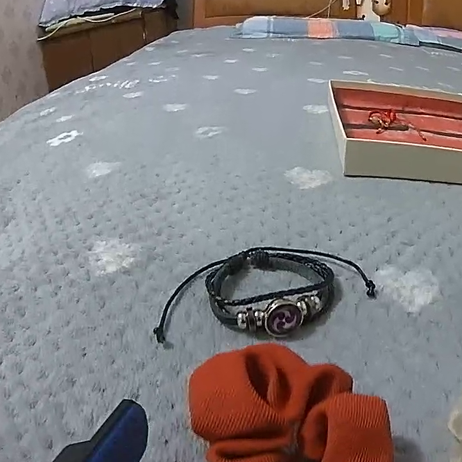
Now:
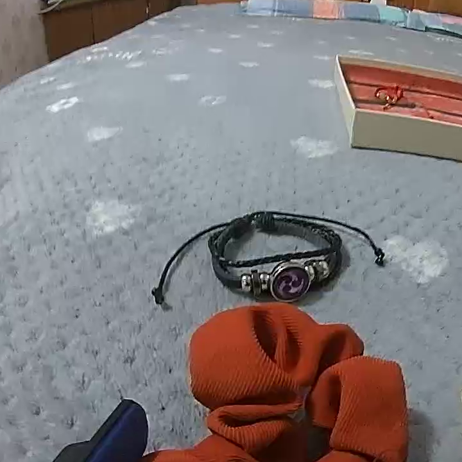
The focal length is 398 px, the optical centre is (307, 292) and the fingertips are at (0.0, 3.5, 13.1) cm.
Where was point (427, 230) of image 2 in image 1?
[418, 258]
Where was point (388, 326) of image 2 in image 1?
[378, 357]
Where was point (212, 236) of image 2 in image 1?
[209, 274]
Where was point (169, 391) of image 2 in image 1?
[171, 426]
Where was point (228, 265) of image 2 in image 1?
[225, 304]
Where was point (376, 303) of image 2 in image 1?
[367, 336]
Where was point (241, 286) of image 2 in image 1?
[237, 323]
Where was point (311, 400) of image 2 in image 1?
[301, 434]
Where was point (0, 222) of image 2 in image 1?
[6, 262]
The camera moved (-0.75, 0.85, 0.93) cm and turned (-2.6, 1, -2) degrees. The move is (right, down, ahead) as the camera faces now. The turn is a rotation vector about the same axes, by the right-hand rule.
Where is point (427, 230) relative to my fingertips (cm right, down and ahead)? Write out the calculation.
Same point in image 1: (418, 258)
Lens distortion: too large to triangulate
Estimated depth ≈ 24.4 cm
Right of the camera ≈ 7.6 cm
Down from the camera ≈ -3.9 cm
From the fingertips = (right, down, depth) − fingertips = (7.6, -3.9, 24.4) − (0.0, 3.5, 13.1) = (7.6, -7.4, 11.3) cm
Between the fingers? no
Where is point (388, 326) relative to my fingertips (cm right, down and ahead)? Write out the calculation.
Same point in image 1: (378, 357)
Lens distortion: small
Without the rotation = (378, 357) rotated by (2.6, -1, 2) degrees = (368, 341)
Disparity in x = 368 − 388 = -20 px
Pixels from centre = 368 − 307 = 61 px
Depth = (focal length × move right − pixels from centre × move ahead) ÷ disparity = (398 × (-0.75) − 61 × 0.93) ÷ (-20) = (-298.5 − 56.73) ÷ (-20) = -355.23 ÷ (-20) = 17.8 cm
Right of the camera = (x − centre x) × depth ÷ focal length = (388 − 307) × 17.8 ÷ 398 = 3.6 cm
Down from the camera = (y − centre y) × depth ÷ focal length = (326 − 292) × 17.8 ÷ 398 = 1.5 cm
From the fingertips = (right, down, depth) − fingertips = (3.6, 1.5, 17.8) − (0.0, 3.5, 13.1) = (3.6, -2.0, 4.7) cm
Between the fingers? no
